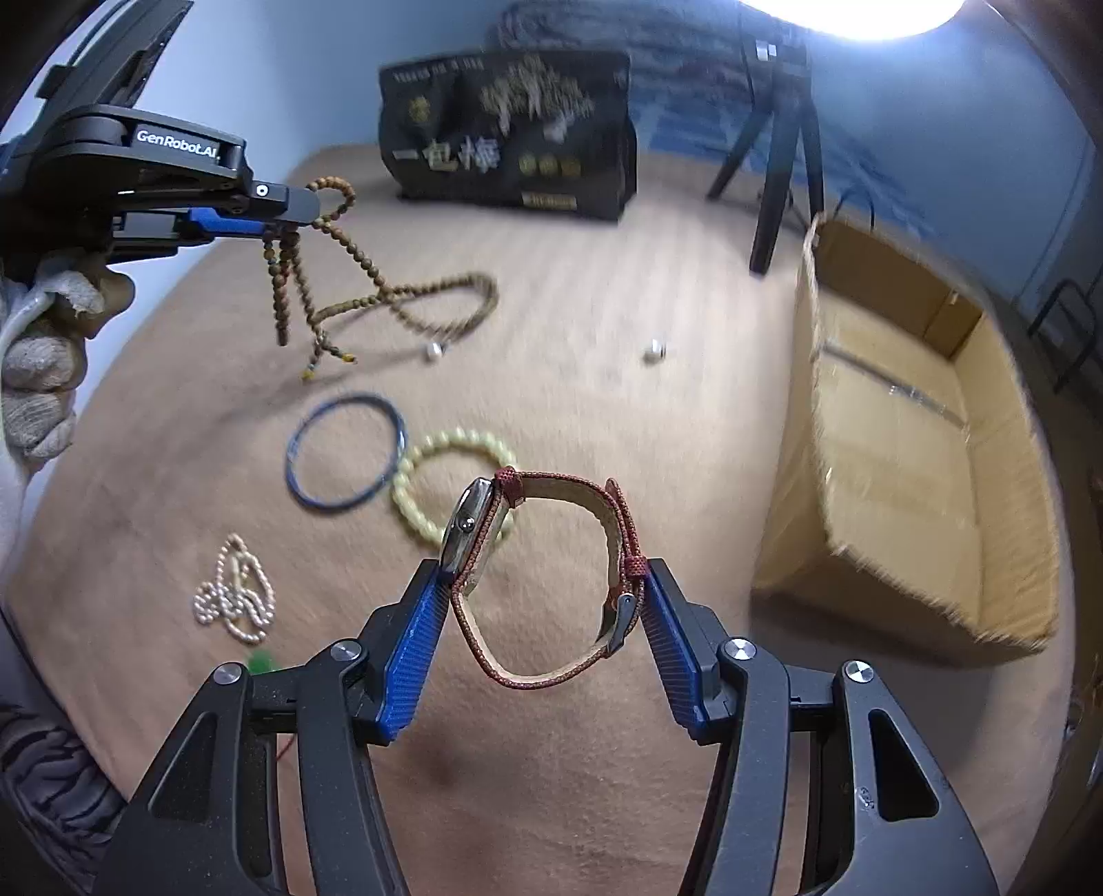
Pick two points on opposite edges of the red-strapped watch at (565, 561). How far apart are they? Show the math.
Physical span ~ 5.2 cm
Endpoints: (452, 607), (636, 533)
Apparent span = sqrt((636 - 452)**2 + (607 - 533)**2) = 198 px
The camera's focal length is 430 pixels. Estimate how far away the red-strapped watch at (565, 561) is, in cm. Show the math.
Distance = focal length * physical span / apparent span = 430 * 5.2 / 198 = 11.3 cm
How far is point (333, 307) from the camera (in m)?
0.251
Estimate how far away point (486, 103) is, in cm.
25.4
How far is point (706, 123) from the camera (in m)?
0.556
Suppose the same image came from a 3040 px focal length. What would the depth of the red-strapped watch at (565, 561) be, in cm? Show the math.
Distance = focal length * physical span / apparent span = 3040 * 5.2 / 198 = 79.8 cm
